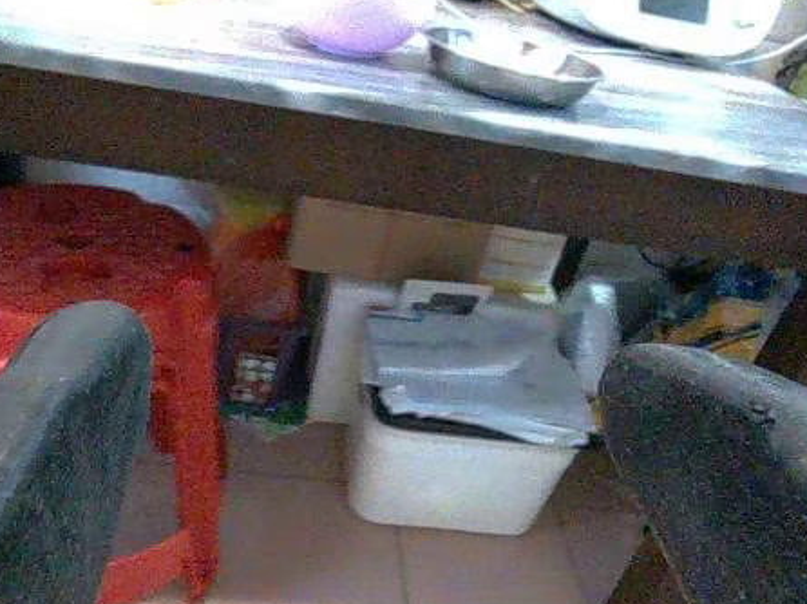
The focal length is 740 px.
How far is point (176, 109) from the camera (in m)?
0.527
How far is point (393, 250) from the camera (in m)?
1.139
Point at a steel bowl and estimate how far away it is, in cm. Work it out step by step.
Pixel: (522, 73)
Opposite edges: (431, 54), (592, 85)
Apparent size = sqrt((592 - 431)^2 + (85 - 54)^2) = 164 px
Actual size: about 13.0 cm
Distance from the camera = focal length * actual size / apparent size = 740 * 13.0 / 164 = 58.7 cm
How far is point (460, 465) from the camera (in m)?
1.071
